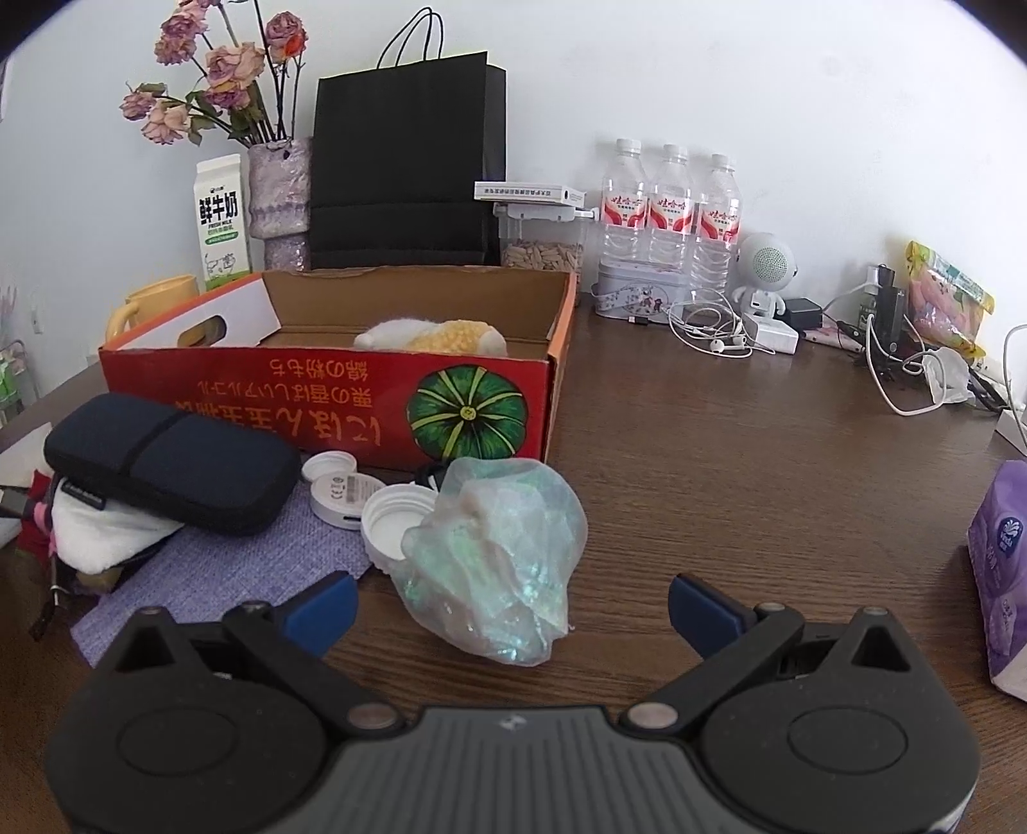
Want the dark pouch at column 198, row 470 closer to the image centre? Push it from which side, right or left? Answer: left
Suppose the image is mirrored so that its top and bottom trade places. Is the dark pouch then on the left or right side? Answer: left
